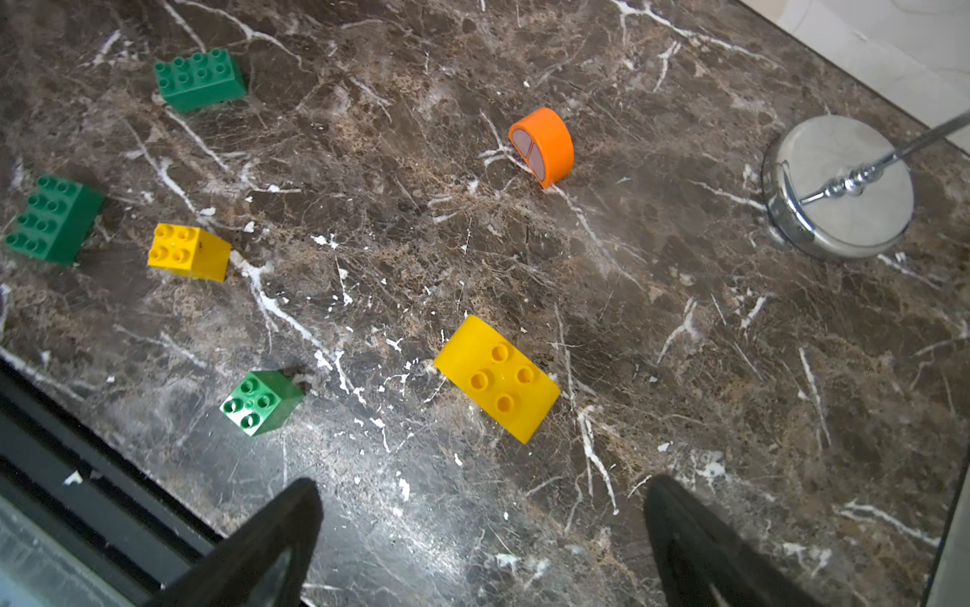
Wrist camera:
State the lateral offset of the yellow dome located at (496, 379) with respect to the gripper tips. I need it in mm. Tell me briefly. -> From here, 5 mm right.
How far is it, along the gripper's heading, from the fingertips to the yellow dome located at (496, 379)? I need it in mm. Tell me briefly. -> Roughly 70 mm.
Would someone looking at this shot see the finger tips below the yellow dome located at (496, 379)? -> Yes.
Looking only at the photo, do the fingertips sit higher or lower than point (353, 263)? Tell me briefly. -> In the photo, the fingertips appear lower than point (353, 263).
